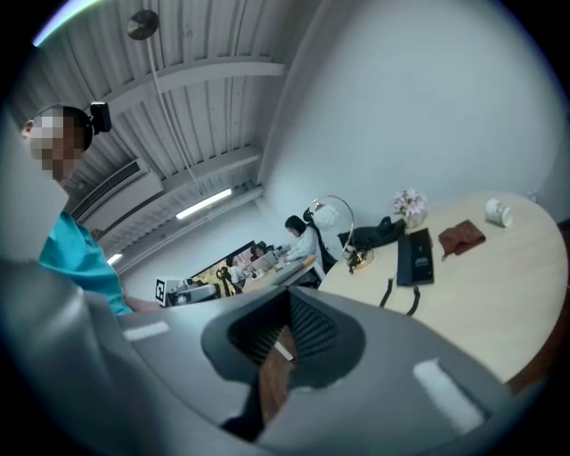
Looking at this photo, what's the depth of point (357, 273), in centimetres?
55

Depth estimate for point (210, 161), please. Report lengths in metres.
2.12

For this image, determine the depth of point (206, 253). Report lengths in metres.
3.30

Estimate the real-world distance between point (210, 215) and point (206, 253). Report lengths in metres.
1.11

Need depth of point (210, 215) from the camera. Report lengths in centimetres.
301

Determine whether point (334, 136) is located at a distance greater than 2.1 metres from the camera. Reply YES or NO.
NO

